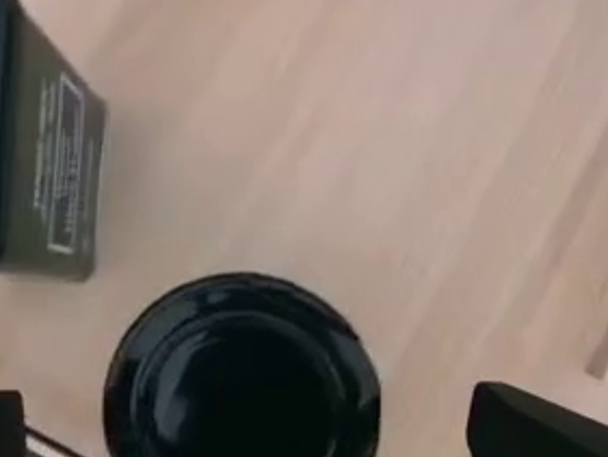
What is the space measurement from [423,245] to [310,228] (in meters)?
0.034

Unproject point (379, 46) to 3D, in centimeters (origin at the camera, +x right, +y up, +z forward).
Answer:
(2.1, 5.4, 22.2)

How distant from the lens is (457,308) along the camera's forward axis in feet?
0.709

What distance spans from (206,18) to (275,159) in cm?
4.8

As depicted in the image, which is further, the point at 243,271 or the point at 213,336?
the point at 243,271

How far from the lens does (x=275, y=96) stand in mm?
219

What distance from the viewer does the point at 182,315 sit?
0.356 feet

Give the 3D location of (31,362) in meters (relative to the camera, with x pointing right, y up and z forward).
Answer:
(-0.085, -0.042, 0.206)

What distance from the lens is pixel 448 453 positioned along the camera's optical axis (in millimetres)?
356

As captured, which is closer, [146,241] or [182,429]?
[182,429]

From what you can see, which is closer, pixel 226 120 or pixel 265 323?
pixel 265 323

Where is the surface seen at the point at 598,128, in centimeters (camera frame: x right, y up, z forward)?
(8.4, 2.8, 22.4)

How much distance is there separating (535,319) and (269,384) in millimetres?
285

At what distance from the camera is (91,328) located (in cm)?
20.8

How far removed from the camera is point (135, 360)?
107 millimetres

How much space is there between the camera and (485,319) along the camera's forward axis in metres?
0.216

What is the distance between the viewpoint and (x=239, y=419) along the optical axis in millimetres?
106

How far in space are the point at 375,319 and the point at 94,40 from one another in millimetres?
122

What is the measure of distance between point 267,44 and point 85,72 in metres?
0.057

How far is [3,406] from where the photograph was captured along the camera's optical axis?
0.089 metres
